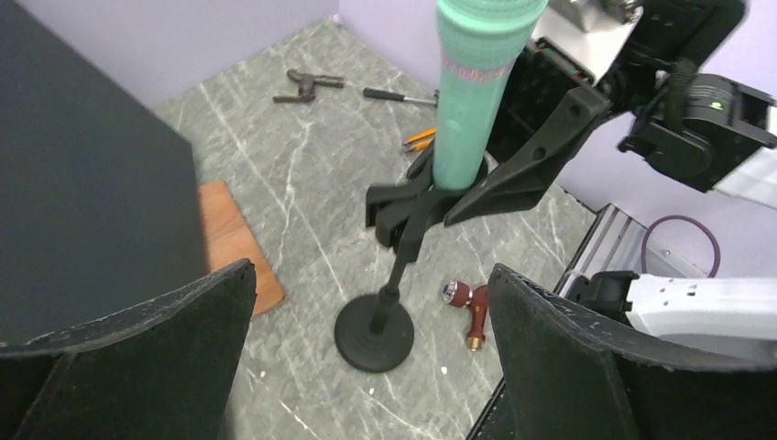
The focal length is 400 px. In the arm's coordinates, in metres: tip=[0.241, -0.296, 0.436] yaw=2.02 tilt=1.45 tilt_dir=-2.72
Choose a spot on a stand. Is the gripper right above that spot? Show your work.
Stand: at (409, 206)
Spot straight below the gripper: (315, 408)
Offset right in the image ≈ 0.037 m
Offset up in the image ≈ 0.089 m
Image right, in the arm's axes = (cos(yaw), sin(yaw)) = (cos(2.02), sin(2.02)) = (-0.434, 0.901)
Image up, in the arm's axes = (-sin(yaw), cos(yaw)) = (-0.901, -0.434)
Move = offset right × image right + offset up × image up = 0.037 × (-0.434, 0.901) + 0.089 × (-0.901, -0.434) = (-0.096, -0.005) m
New position = tip + move = (0.241, -0.296) + (-0.096, -0.005) = (0.145, -0.301) m
Length of the move = √((-0.096)² + (-0.005)²) = 0.096 m
Lined up (within 0.02 m)? 0.096 ≥ 0.02, so no
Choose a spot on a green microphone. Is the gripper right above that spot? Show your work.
Green microphone: at (484, 27)
Spot straight below the gripper: (315, 408)
Offset right in the image ≈ 0.033 m
Offset up in the image ≈ 0.083 m
Image right, in the arm's axes = (cos(yaw), sin(yaw)) = (cos(2.02), sin(2.02)) = (-0.434, 0.901)
Image up, in the arm's axes = (-sin(yaw), cos(yaw)) = (-0.901, -0.434)
Move = offset right × image right + offset up × image up = 0.033 × (-0.434, 0.901) + 0.083 × (-0.901, -0.434) = (-0.089, -0.006) m
New position = tip + move = (0.241, -0.296) + (-0.089, -0.006) = (0.152, -0.302) m
Length of the move = √((-0.089)² + (-0.006)²) = 0.089 m
Lined up (within 0.02 m)? 0.089 ≥ 0.02, so no
